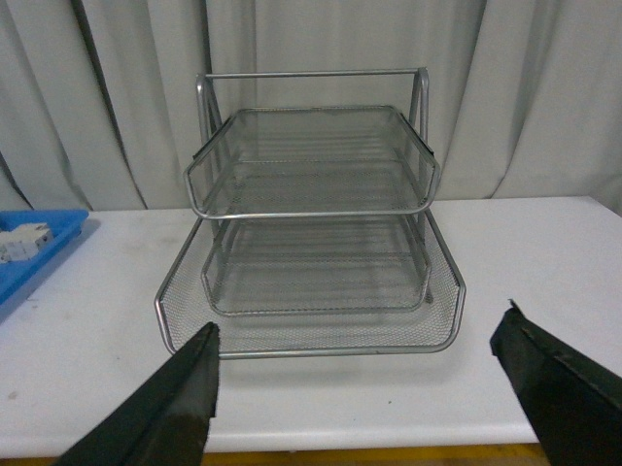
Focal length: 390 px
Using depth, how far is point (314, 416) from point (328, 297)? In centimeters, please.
17.2 centimeters

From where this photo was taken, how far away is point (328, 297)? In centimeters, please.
50.9 centimeters

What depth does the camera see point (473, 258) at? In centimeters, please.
57.7 centimeters

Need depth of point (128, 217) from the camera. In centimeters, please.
72.1 centimeters

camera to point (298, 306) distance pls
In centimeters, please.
49.6 centimeters

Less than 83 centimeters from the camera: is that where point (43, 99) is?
yes

